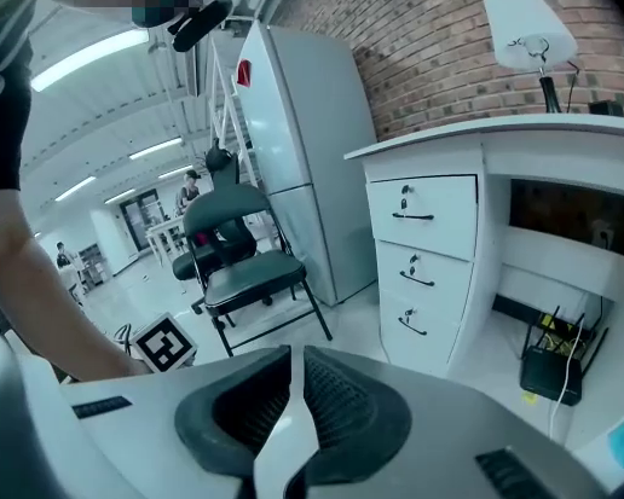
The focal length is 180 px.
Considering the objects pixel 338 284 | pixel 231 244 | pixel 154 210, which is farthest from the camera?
pixel 154 210

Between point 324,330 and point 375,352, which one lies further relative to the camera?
point 324,330

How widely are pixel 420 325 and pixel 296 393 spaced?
508mm

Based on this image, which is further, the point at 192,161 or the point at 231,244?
the point at 192,161

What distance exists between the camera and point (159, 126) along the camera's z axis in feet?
8.82

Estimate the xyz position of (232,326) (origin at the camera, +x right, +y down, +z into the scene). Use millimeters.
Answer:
(-494, 490, 1024)

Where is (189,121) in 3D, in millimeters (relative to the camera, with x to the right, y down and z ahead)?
(-2692, -2959, 3112)

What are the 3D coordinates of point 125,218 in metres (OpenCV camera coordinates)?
(-4.991, -0.921, 3.449)

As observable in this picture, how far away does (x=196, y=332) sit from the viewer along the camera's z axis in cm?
104.4

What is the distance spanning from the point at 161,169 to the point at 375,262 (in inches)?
213.26

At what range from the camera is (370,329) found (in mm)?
816

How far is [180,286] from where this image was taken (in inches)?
73.90

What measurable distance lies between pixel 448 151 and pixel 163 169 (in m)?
5.63

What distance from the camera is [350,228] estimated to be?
96.0 centimetres

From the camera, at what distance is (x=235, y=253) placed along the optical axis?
110.7 cm

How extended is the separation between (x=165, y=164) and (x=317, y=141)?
16.697 feet

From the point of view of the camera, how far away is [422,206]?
40.5cm

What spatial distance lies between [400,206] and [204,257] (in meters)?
0.99

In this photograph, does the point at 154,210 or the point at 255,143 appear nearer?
the point at 255,143

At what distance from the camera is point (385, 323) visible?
2.309 ft

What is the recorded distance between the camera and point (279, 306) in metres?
1.15

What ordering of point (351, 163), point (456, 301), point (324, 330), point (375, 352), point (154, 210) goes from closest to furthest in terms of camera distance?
point (456, 301)
point (375, 352)
point (324, 330)
point (351, 163)
point (154, 210)

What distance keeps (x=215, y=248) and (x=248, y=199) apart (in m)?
0.33
